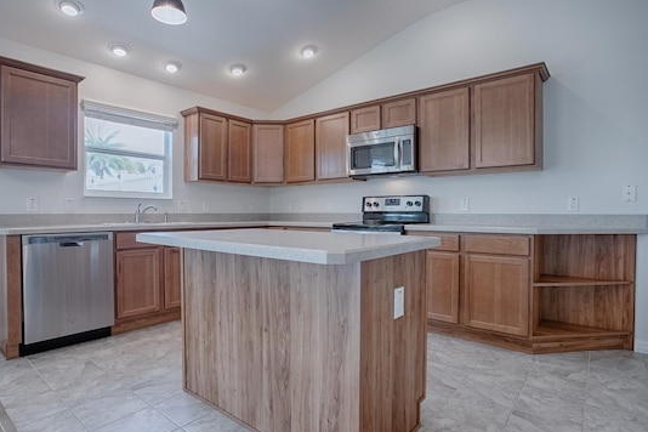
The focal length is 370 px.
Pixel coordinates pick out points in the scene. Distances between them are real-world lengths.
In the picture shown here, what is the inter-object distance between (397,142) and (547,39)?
158 cm

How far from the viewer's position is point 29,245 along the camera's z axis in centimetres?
278

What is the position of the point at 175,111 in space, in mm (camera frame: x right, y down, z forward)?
(-1809, -1272, 4432)

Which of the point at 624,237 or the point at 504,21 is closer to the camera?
the point at 624,237

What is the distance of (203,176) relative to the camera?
4.40 m

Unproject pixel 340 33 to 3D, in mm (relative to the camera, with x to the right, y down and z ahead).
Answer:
(175, -2004, 4055)

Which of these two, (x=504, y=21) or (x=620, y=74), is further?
(x=504, y=21)

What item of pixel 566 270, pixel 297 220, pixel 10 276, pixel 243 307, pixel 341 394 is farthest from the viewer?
pixel 297 220

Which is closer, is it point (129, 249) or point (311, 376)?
point (311, 376)

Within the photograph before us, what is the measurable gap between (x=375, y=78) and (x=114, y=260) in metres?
3.45

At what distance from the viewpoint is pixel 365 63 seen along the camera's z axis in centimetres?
454

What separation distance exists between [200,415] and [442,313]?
2210 millimetres

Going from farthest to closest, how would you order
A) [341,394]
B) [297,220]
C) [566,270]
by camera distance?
[297,220] > [566,270] > [341,394]

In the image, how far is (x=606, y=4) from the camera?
3.10 meters

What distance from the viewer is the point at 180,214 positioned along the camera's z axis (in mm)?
4447

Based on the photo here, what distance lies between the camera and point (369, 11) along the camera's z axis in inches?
149

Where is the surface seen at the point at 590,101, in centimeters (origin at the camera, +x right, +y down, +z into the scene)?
(225, -97, 316)

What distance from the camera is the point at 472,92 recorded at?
3.44 metres

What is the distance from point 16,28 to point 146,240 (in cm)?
262

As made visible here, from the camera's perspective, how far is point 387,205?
4226 mm

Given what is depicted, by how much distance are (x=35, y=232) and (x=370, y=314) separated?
2789 mm

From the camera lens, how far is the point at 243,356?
6.06 ft

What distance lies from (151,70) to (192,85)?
0.54 metres
